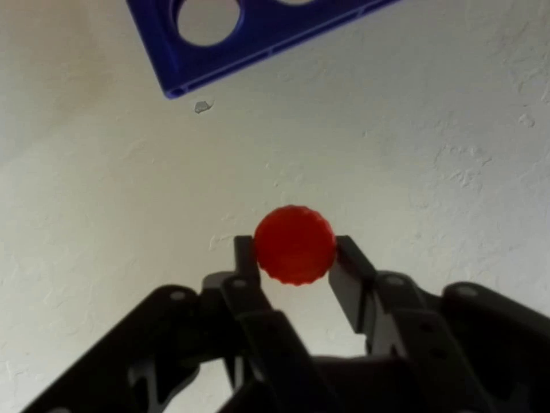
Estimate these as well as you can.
Is the thin red-orange plastic disc at (294, 241) narrow enough for the robot's fingers, which open to 4.4 cm?
A: Yes B: No
Answer: A
What is the camera-frame offset (left/right, up/down, forward/back) of the thin red-orange plastic disc at (294, 241) relative to the perforated blue plastic stand at (277, 24)?
A: right 0.7 cm, up 7.7 cm, forward 0.2 cm B: right 0.7 cm, down 7.7 cm, forward 0.2 cm
Answer: B
